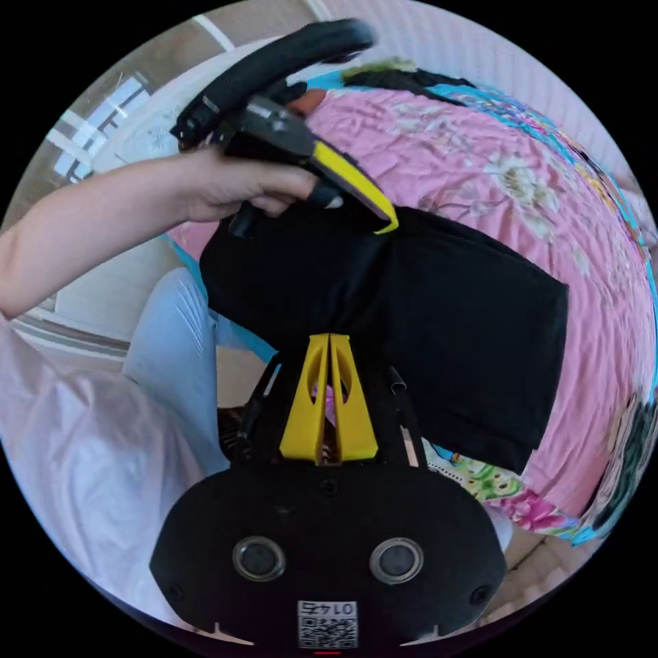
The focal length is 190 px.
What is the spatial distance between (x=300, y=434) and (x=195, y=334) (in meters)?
0.352

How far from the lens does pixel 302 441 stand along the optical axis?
6.1cm

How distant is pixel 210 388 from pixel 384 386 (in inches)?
13.37

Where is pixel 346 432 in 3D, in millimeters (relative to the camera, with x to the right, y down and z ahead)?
(5, 35, 64)

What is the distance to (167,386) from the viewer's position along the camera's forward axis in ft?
0.722

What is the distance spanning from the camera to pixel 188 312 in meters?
0.313

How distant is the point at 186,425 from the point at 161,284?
0.299 metres

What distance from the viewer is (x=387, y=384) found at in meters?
0.083

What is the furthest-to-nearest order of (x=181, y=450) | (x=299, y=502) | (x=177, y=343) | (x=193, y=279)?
(x=193, y=279) > (x=177, y=343) > (x=181, y=450) > (x=299, y=502)

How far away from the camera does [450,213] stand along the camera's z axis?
0.177m

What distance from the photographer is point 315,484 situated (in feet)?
0.144

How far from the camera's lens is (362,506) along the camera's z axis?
0.038m

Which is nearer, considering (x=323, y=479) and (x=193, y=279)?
(x=323, y=479)

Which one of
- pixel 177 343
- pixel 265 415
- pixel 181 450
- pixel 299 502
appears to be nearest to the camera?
pixel 299 502

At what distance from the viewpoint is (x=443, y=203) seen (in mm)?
182

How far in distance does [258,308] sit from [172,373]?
0.607ft

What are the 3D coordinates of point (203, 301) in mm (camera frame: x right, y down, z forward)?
(-271, -72, 352)

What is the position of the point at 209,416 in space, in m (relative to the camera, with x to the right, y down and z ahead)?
(-0.202, 0.133, 0.265)

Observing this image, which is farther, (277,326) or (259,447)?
(277,326)

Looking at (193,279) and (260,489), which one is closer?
(260,489)

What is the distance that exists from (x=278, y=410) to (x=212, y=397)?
1.018 feet

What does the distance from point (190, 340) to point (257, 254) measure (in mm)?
209

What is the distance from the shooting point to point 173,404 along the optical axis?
209mm
